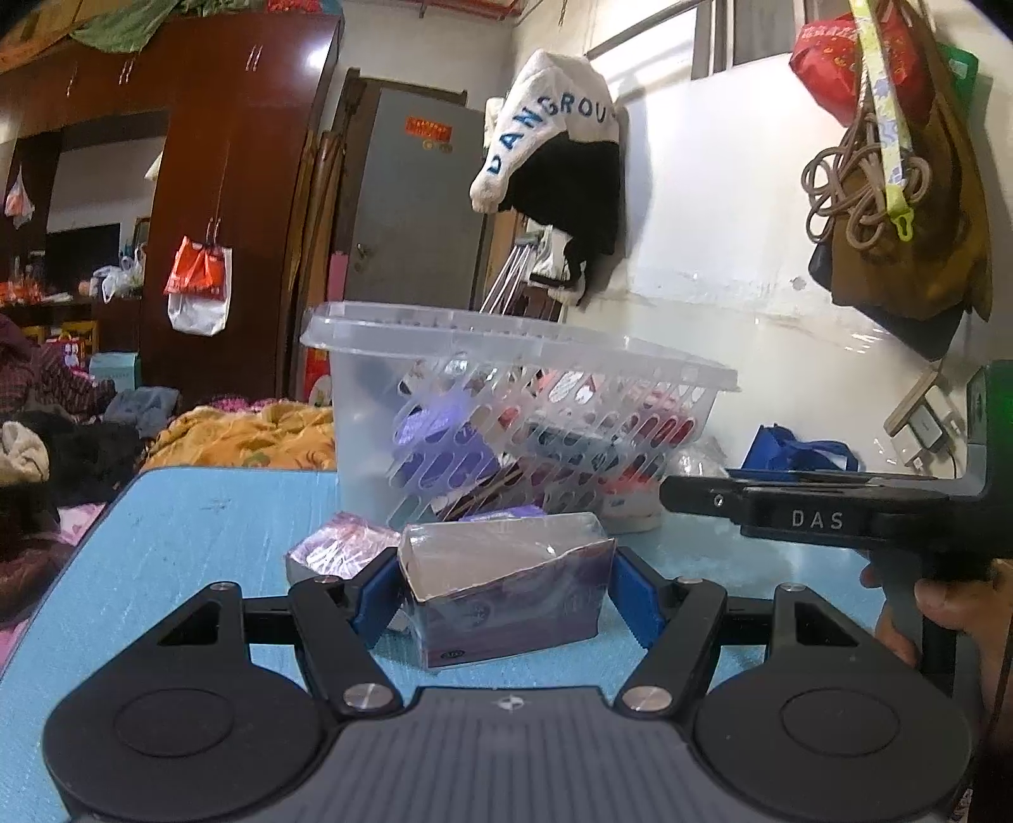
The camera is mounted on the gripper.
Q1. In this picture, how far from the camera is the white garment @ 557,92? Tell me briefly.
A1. The distance between the lens and the white garment @ 557,92 is 110.2 cm.

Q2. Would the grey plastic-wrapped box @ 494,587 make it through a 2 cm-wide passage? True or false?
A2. False.

